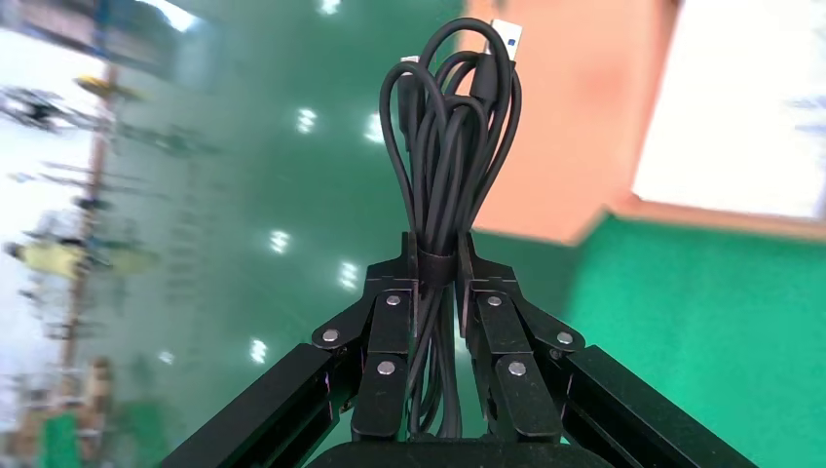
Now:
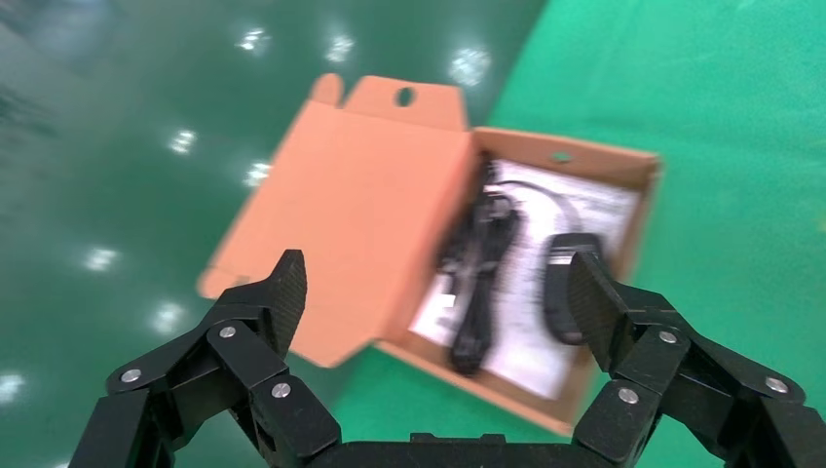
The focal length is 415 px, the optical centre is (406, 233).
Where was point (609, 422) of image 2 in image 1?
on the gripper
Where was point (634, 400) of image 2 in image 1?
on the gripper
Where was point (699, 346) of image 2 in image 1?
on the gripper
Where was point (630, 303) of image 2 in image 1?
on the gripper
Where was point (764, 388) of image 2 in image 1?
on the gripper
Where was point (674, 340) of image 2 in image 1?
on the gripper
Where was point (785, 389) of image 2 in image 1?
on the gripper
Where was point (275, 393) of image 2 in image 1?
on the gripper
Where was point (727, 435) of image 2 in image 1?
on the gripper
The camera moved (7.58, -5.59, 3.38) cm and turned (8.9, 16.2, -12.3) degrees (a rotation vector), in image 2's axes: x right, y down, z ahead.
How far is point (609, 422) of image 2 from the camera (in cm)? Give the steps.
In image 1: it moves with the camera, so can't triangulate
Depth by eye ≈ 7.9 cm
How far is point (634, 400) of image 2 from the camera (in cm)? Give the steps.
In image 1: it moves with the camera, so can't triangulate
Depth by eye ≈ 8.5 cm
